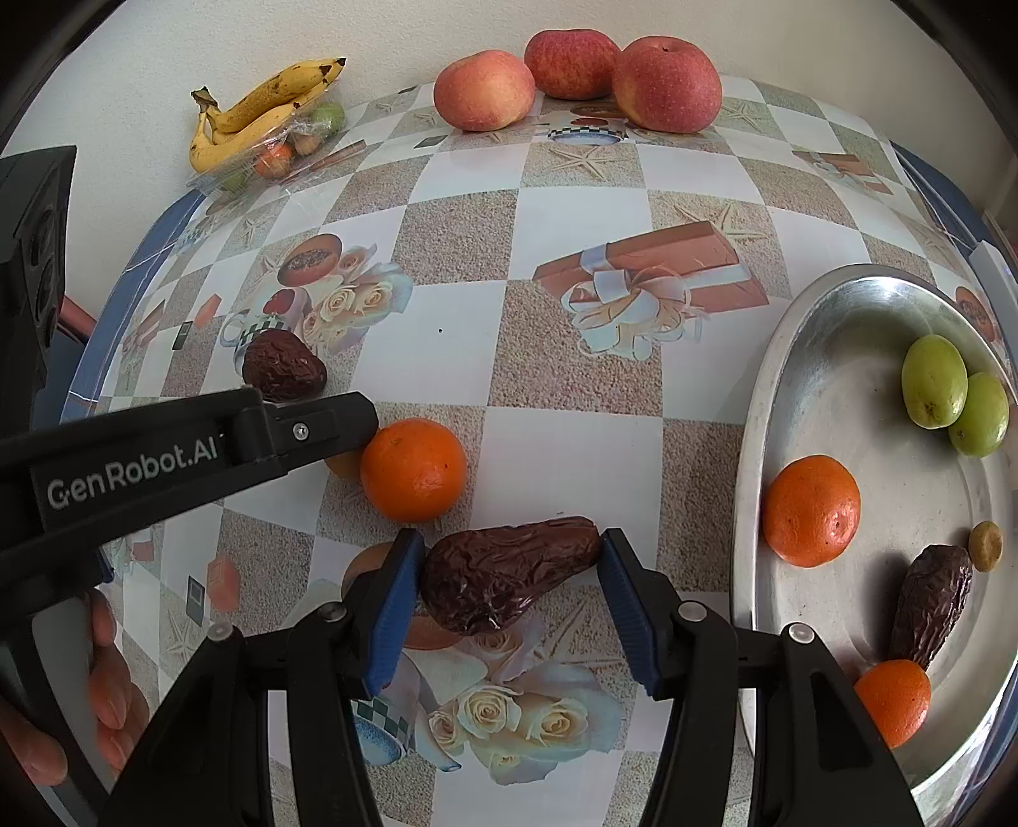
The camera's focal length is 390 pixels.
Identify the long dark date and give its position relative to the camera as x, y, z in centimeters, using the axes x right, y down, z forward.
=> -0.1, 3.8, 9.9
